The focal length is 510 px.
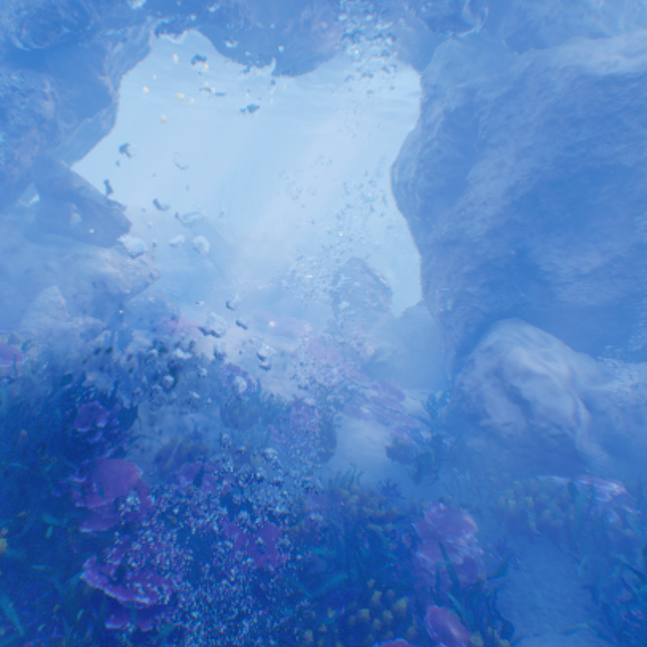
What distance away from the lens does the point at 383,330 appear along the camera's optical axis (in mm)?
17683

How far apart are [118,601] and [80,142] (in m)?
16.0

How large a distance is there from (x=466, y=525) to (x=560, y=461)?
3.33 m

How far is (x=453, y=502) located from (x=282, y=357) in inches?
342

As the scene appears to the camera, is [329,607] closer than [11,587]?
No

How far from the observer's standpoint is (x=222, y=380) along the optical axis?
13503mm

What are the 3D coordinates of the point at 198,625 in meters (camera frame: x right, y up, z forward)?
(-1.50, -3.51, 6.05)

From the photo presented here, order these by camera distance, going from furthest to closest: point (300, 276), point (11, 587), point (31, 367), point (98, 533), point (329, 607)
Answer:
point (300, 276) → point (31, 367) → point (329, 607) → point (98, 533) → point (11, 587)

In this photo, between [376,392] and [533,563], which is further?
[376,392]

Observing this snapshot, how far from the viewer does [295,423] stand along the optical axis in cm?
1157

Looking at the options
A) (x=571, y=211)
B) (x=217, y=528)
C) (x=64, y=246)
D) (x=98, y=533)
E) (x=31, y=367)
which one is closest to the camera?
(x=98, y=533)

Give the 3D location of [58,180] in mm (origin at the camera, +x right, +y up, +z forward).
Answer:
(-7674, 4127, 13538)

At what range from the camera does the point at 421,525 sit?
31.2ft

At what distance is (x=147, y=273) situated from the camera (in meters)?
16.0

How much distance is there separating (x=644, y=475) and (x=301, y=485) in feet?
22.3

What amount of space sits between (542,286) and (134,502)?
428 inches

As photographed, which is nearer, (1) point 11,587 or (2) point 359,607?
(1) point 11,587

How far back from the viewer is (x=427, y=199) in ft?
49.7

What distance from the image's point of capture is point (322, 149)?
78.9 metres

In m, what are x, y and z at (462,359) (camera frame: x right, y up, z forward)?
(3.63, -0.91, 14.55)

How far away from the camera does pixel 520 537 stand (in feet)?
34.1

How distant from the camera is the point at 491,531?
34.8 feet

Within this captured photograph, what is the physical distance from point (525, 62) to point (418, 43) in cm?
382
